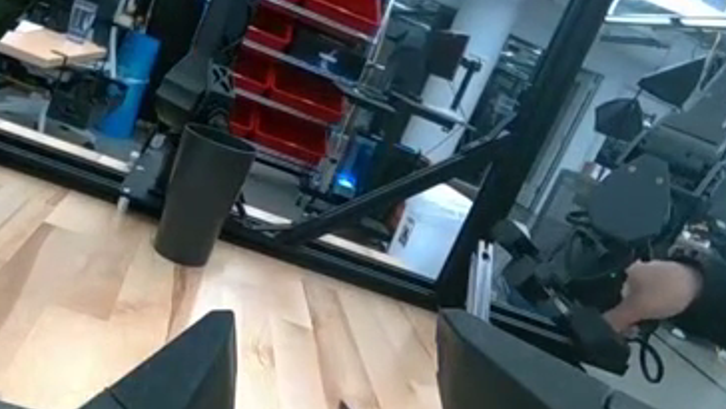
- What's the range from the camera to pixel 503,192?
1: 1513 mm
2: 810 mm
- 2
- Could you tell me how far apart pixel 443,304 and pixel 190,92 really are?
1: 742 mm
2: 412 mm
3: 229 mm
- 2
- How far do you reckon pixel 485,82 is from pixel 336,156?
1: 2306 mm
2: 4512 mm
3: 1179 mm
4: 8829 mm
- 3
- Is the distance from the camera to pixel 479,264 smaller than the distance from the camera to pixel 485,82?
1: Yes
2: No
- 1
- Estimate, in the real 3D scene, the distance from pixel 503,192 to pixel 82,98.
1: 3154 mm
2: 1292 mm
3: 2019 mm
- 3
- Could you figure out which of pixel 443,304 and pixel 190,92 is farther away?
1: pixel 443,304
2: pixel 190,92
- 1
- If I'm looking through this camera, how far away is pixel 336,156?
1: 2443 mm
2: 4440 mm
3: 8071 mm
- 2
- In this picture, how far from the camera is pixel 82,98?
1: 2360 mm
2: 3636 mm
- 1
